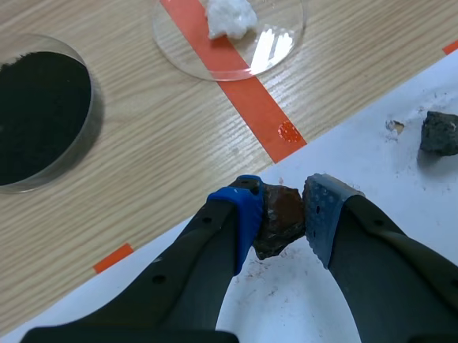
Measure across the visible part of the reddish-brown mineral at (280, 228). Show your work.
Real size ≈ 3.3 cm
Endpoints: (275, 255), (288, 188)
Size in the image = sqrt((288 - 275)^2 + (255 - 188)^2) = 68 px
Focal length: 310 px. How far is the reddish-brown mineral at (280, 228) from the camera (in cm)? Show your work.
Depth = focal length * real size / size in the image = 310 * 3.3 / 68 = 15.0 cm
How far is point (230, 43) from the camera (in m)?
0.177
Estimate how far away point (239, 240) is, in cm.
12.0
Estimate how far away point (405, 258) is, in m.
0.080
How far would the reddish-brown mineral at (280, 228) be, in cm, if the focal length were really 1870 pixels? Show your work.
Depth = focal length * real size / size in the image = 1870 * 3.3 / 68 = 90.8 cm
